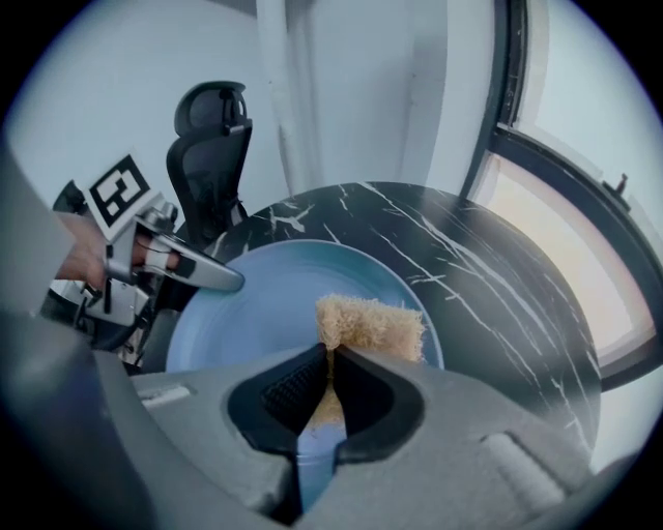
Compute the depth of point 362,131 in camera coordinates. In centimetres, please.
47.8 cm.

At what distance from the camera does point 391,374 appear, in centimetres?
6.3 cm.

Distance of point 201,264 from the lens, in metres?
0.130 m.

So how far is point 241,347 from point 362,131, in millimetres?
711 mm.

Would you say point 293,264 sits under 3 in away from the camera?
No.

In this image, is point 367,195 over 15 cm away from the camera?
Yes.

